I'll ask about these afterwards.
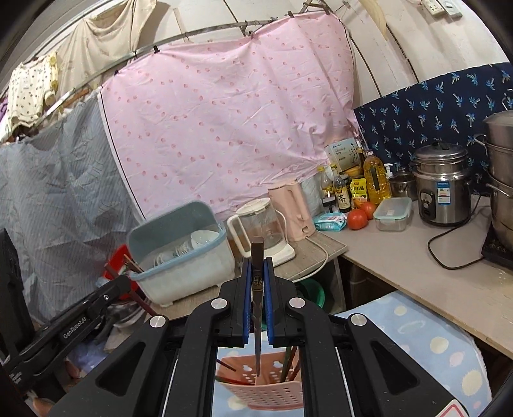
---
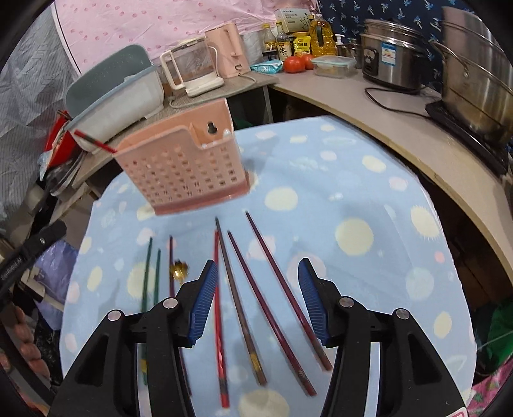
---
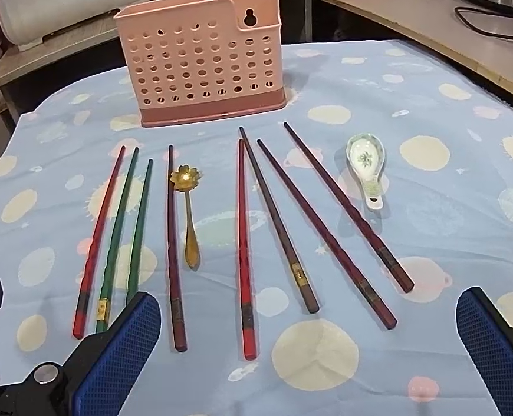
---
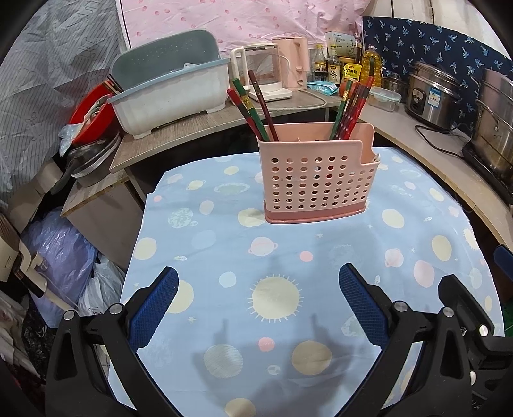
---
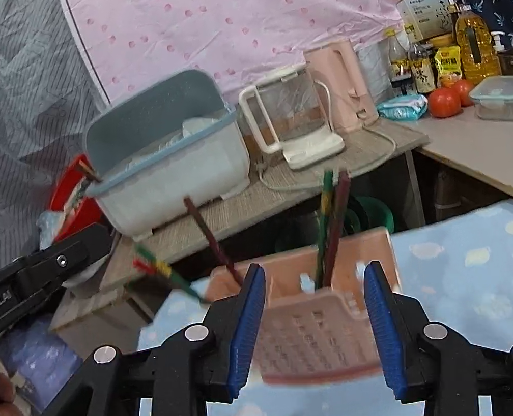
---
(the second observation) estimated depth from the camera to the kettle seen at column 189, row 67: 616 millimetres
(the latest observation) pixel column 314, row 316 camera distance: 258 millimetres
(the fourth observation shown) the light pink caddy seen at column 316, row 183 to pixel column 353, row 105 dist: 131 millimetres
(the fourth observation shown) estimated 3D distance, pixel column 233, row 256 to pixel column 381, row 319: 248 millimetres
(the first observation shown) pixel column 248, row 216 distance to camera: 709 millimetres
